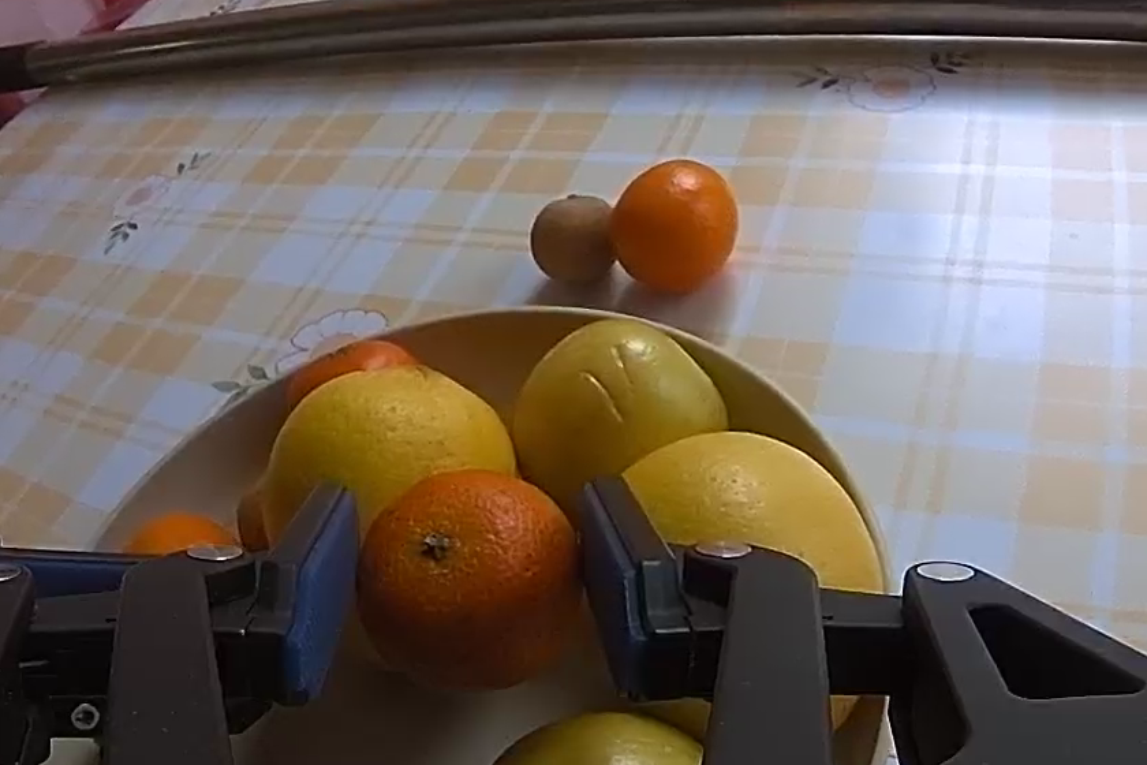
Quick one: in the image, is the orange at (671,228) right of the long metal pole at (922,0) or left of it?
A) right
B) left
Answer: B
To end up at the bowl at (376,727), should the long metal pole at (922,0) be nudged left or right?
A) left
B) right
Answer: A
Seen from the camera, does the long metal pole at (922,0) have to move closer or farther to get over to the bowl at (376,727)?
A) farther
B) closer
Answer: B
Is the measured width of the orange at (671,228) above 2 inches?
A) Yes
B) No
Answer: B
